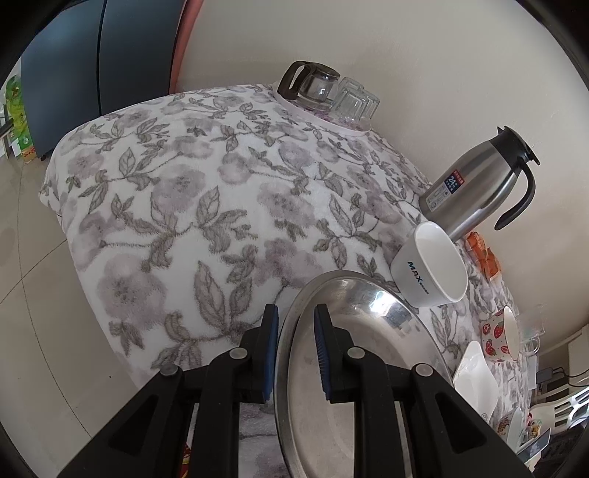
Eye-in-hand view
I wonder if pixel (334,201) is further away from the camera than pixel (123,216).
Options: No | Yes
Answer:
Yes
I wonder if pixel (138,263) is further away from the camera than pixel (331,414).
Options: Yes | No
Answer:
Yes
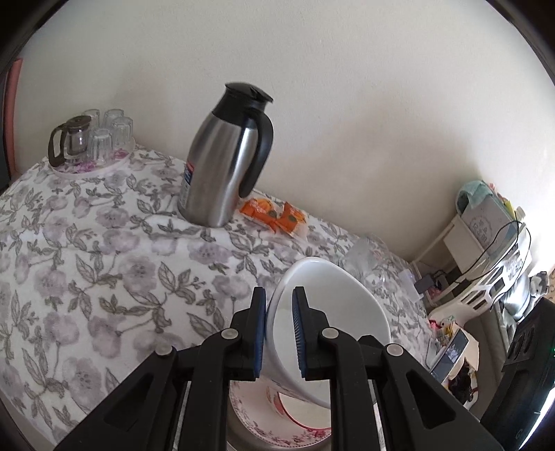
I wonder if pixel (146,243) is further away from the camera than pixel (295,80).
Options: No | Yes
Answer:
No
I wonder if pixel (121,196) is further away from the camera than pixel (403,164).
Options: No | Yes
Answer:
No
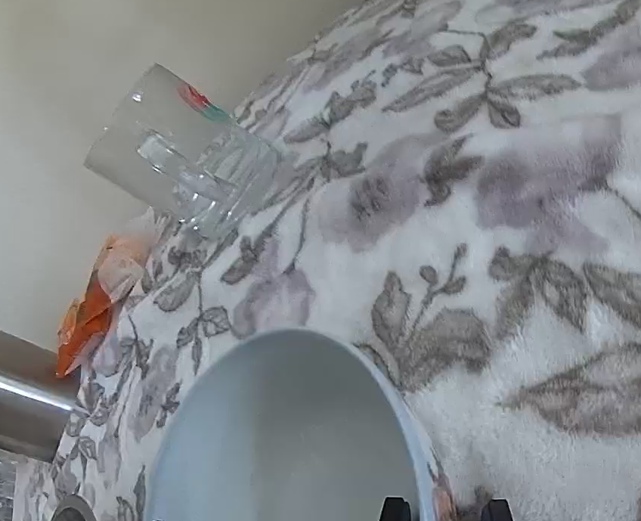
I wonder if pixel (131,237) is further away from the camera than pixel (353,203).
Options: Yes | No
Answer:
Yes
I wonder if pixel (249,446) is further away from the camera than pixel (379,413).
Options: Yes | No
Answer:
Yes
